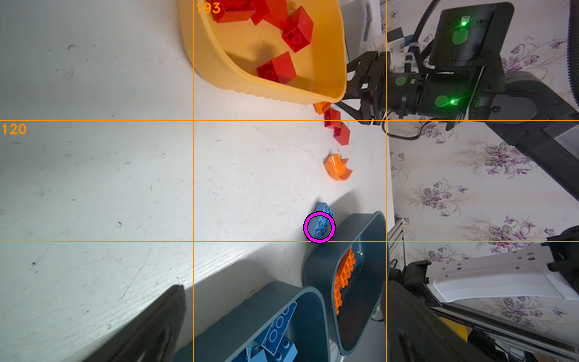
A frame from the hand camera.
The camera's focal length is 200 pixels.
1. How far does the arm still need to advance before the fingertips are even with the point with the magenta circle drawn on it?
8.5 inches
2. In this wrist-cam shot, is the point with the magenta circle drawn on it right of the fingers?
yes
